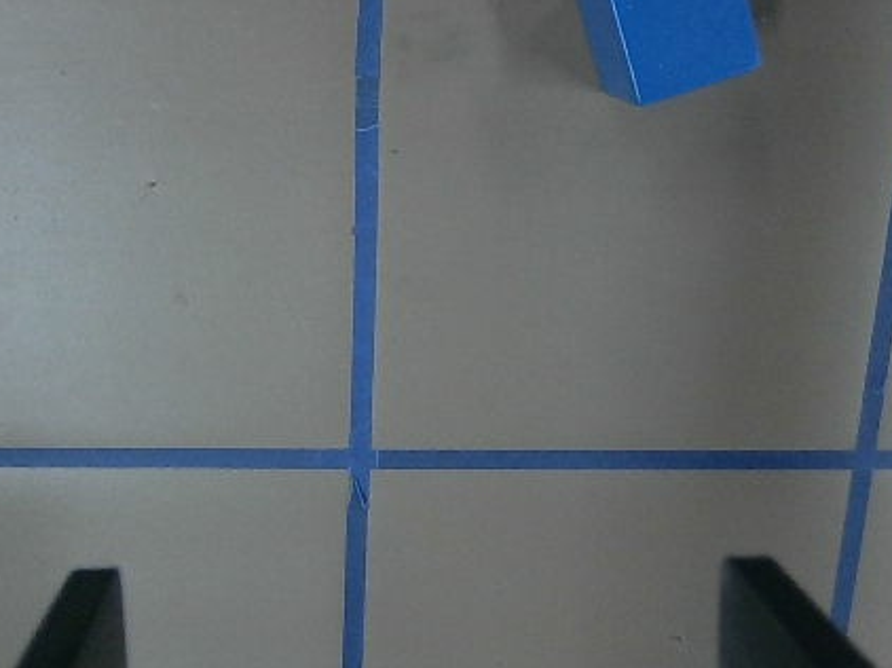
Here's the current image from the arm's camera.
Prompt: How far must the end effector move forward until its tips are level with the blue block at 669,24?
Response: 21.9cm.

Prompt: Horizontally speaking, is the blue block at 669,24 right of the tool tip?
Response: Yes.

